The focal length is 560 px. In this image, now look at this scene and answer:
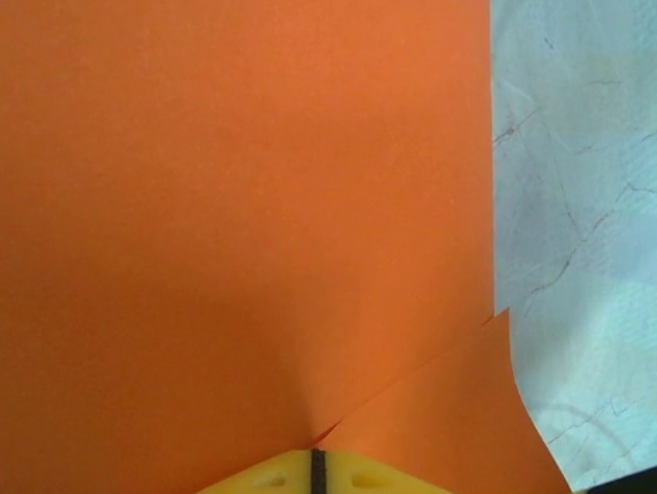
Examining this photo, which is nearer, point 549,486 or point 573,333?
point 549,486

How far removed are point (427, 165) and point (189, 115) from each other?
0.165 feet

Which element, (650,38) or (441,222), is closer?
(441,222)

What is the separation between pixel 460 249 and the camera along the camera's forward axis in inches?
4.59

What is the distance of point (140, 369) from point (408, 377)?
0.060 m

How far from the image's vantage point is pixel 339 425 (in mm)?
100

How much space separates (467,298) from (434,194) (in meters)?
0.029

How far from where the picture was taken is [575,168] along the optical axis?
0.488 feet

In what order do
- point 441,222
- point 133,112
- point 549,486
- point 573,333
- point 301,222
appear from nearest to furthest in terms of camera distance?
1. point 133,112
2. point 301,222
3. point 441,222
4. point 549,486
5. point 573,333

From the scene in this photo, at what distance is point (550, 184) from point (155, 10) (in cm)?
10.8

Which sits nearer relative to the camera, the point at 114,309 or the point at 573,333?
the point at 114,309

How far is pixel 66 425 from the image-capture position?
0.209 feet

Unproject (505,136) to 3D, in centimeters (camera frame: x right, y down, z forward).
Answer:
(3.8, -2.4, 12.0)

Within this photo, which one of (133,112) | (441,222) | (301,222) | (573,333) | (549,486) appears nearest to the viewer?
(133,112)

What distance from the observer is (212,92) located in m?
0.069

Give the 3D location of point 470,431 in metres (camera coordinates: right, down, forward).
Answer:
(0.032, 0.042, 0.125)

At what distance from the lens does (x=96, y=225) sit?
0.063 meters

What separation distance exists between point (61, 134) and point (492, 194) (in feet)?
0.293

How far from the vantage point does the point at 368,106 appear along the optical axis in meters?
0.090

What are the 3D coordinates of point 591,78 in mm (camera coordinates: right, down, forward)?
(68, -43, 146)

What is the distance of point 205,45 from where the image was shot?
0.222ft

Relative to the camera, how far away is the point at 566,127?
5.51 inches

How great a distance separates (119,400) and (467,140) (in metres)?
0.079
